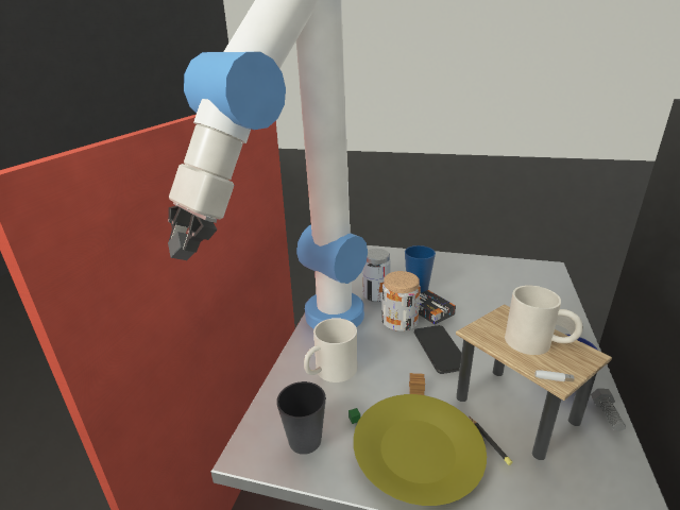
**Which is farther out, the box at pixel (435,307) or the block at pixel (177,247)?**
the box

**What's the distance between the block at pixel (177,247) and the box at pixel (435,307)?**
60.1 centimetres

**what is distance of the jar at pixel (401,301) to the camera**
92.7 centimetres

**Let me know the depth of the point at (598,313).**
204.5 centimetres

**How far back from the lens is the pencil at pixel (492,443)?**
68.8 centimetres

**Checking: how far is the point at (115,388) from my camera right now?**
74.2 centimetres

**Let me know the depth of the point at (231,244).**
109.2 centimetres

